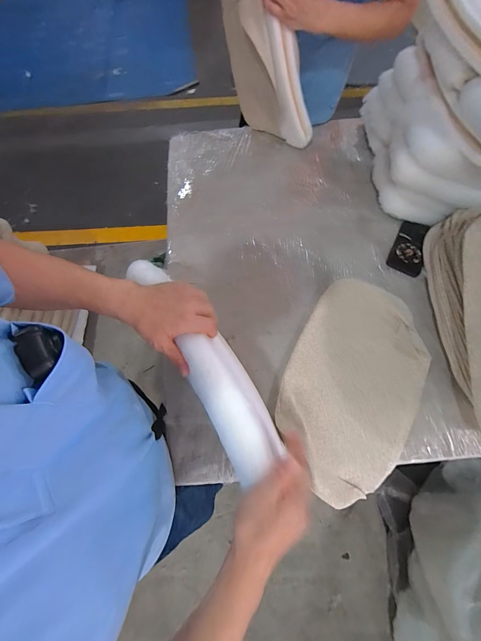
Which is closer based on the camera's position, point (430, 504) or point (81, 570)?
point (81, 570)

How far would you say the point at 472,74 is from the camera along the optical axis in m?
0.511

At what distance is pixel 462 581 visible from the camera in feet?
3.126

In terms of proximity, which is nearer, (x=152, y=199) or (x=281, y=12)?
(x=281, y=12)

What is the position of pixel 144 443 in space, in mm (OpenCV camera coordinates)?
(-127, 149, 370)

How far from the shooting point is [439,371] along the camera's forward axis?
644 millimetres

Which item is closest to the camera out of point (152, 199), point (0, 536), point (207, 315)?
point (0, 536)

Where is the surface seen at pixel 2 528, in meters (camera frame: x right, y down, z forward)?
(-0.144, 0.120, 0.175)

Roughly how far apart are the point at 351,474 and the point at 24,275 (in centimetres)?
66.2

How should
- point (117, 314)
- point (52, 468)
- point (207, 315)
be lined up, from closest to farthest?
point (52, 468) → point (117, 314) → point (207, 315)

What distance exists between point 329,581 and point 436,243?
1.198 m

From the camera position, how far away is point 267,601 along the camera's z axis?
45.72 inches

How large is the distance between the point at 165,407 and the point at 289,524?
1.094ft

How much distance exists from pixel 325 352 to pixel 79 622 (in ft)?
1.784

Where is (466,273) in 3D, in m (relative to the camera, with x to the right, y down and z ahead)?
(0.426, -0.102, 0.552)

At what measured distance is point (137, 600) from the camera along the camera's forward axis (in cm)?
112.2

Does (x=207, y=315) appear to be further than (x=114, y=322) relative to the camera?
No

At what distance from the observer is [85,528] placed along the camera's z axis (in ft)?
0.770

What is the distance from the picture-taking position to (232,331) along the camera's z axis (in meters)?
0.665

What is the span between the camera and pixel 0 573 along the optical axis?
0.171 meters

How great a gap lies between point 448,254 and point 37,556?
81.1 centimetres

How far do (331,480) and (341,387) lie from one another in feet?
0.564

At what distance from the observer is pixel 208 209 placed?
30.49 inches
